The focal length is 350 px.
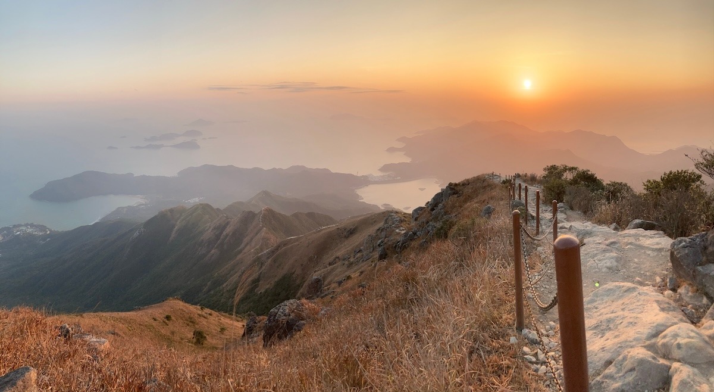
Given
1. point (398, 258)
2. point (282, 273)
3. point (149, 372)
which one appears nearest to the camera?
point (149, 372)

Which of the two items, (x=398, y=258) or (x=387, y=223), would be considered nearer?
(x=398, y=258)

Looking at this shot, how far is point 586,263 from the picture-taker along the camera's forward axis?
7137 mm

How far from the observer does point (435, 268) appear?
307 inches

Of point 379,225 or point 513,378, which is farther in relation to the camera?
point 379,225

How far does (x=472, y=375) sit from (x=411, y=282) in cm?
371

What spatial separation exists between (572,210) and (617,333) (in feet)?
46.3

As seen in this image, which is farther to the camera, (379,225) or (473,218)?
(379,225)

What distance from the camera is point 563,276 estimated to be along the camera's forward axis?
220cm

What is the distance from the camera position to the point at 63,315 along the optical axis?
25.5 meters

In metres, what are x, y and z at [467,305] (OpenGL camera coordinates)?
(1.61, -1.60, -5.11)

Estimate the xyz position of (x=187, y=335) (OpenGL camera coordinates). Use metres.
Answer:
(-18.72, -15.37, -38.78)

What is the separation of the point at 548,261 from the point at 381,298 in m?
3.67

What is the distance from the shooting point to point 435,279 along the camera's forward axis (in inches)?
268

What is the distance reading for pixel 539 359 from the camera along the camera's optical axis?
4102 mm

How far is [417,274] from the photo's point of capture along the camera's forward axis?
314 inches

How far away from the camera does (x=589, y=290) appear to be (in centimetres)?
599

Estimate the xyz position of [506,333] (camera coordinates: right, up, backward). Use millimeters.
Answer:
(2019, -1858, -4730)

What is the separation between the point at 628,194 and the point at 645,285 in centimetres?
1023

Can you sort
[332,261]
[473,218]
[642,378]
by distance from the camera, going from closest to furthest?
[642,378] < [473,218] < [332,261]

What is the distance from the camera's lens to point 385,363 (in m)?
4.47

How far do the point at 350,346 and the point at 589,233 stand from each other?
27.6 feet

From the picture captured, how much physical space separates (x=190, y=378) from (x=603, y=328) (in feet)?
17.6
